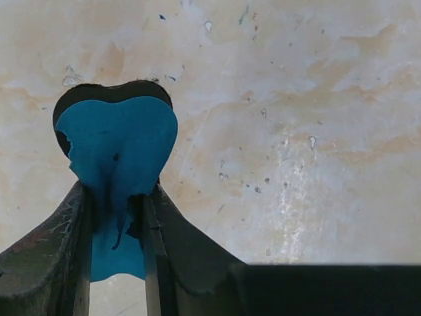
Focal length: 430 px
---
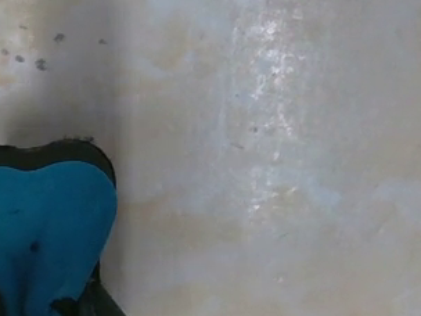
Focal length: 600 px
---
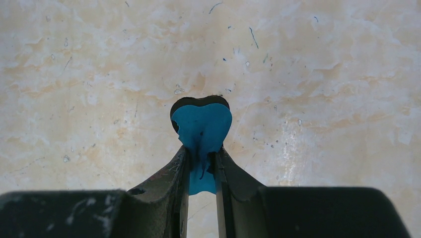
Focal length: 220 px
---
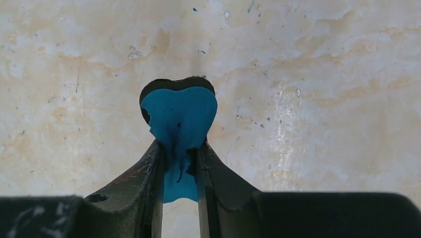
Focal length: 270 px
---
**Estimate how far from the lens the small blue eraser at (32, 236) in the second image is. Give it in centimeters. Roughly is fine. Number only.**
12

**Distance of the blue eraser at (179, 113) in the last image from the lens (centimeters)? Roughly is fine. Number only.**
12

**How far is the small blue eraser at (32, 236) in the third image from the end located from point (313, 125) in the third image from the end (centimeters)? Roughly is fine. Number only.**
8

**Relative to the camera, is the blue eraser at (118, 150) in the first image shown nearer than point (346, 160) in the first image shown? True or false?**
true

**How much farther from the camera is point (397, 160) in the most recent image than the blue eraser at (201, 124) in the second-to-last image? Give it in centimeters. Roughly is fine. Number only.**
11

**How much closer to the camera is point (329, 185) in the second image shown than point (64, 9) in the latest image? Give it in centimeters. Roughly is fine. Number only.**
5

